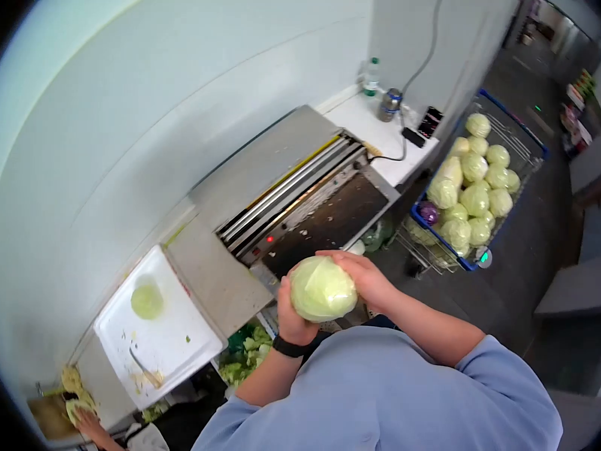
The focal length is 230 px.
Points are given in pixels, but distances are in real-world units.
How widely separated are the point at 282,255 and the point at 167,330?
20.04 inches

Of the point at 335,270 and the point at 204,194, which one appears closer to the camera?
the point at 335,270

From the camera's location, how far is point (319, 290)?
0.325 metres

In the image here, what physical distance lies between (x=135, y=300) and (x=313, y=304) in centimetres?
71.5

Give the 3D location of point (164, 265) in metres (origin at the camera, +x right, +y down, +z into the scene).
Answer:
(-0.488, 0.142, 0.716)

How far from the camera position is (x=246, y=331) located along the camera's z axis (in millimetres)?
1144

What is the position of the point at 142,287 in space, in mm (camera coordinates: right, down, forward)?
(-566, 223, 660)

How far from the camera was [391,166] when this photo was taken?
0.815 metres

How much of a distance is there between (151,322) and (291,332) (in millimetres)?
623

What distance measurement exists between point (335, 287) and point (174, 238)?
693 millimetres

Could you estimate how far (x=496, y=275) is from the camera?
1.909 meters

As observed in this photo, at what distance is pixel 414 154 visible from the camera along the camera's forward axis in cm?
80.8

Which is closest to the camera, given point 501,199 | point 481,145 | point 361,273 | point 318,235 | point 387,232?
point 361,273

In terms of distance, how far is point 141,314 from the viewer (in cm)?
64.2

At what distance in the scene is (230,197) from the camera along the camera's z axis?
741 mm

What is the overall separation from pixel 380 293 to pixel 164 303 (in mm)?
707

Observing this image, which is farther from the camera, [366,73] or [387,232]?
[387,232]

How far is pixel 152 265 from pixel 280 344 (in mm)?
626

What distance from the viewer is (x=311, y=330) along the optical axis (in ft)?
1.228

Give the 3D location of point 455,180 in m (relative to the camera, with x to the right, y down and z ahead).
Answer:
(0.626, -0.183, 0.774)

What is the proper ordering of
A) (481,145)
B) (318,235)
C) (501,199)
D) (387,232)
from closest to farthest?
(318,235) → (501,199) → (481,145) → (387,232)

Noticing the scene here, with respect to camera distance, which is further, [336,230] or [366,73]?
[366,73]

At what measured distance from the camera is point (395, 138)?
2.753 feet
